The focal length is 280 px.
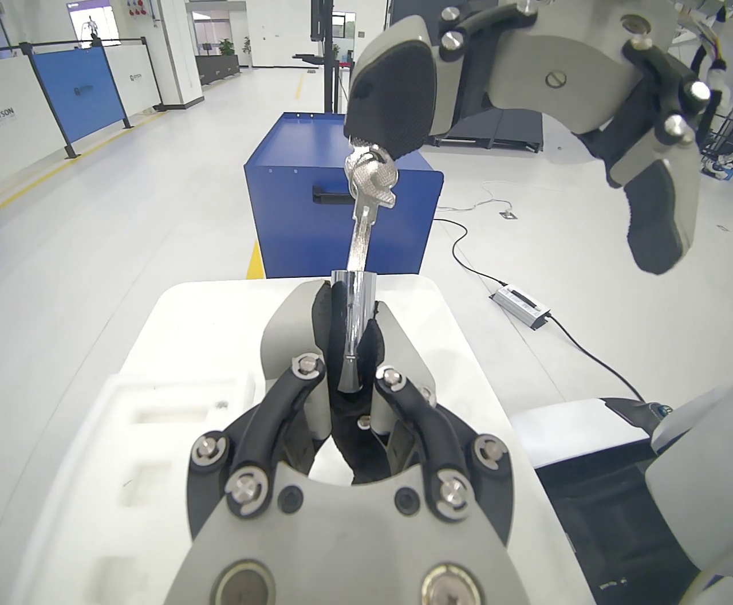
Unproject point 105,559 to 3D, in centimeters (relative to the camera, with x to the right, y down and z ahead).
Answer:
(-24.5, 25.1, 23.9)

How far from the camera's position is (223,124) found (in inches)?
166.61

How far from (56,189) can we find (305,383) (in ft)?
12.476

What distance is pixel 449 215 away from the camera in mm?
2343

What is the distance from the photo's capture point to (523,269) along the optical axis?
180.6cm

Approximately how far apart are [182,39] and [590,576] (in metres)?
7.164

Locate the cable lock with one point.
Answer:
[354,309]

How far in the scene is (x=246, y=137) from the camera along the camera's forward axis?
3.689 metres

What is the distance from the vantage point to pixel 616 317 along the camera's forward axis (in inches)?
58.95

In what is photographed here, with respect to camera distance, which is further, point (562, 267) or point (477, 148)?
point (477, 148)

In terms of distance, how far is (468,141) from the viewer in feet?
13.515

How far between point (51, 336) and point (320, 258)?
57.58 inches

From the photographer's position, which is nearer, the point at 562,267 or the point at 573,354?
the point at 573,354

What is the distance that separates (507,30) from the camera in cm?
10.2

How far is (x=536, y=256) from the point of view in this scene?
6.321 ft

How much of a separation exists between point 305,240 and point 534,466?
733mm

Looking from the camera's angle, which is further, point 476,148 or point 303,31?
point 303,31

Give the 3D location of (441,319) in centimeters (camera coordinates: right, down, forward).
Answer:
(18.3, 2.4, 55.2)
